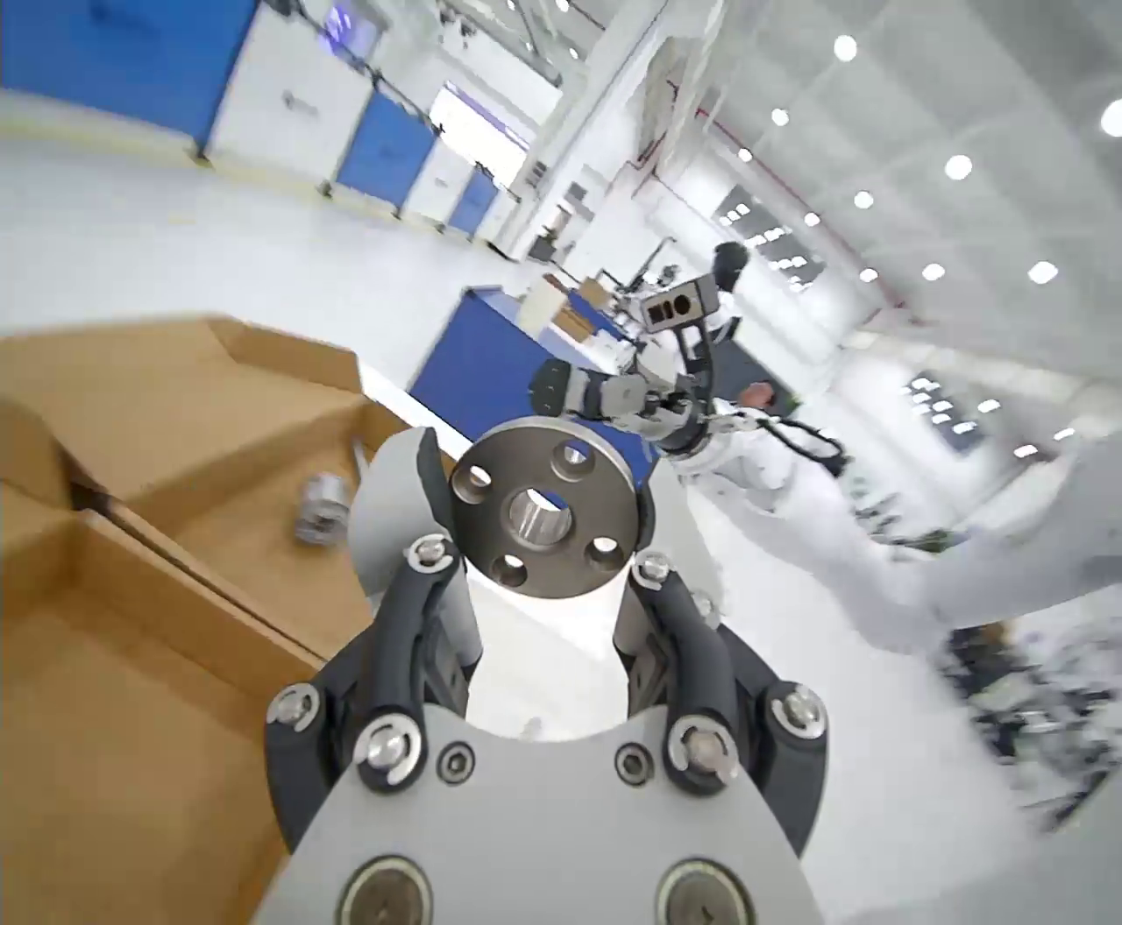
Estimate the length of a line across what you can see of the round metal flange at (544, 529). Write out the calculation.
True span ≈ 5.5 cm
Endpoints: (544, 417), (544, 597)
Span in the image = 597 - 417 = 180 px
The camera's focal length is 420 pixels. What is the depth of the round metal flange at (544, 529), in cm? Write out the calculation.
Distance from the camera = focal length * true span / span in the image = 420 * 5.5 / 180 = 12.8 cm
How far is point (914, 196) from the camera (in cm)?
480.3
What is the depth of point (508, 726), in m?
0.392
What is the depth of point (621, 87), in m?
5.419
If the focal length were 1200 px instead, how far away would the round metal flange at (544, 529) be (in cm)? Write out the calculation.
Distance from the camera = focal length * true span / span in the image = 1200 * 5.5 / 180 = 36.7 cm
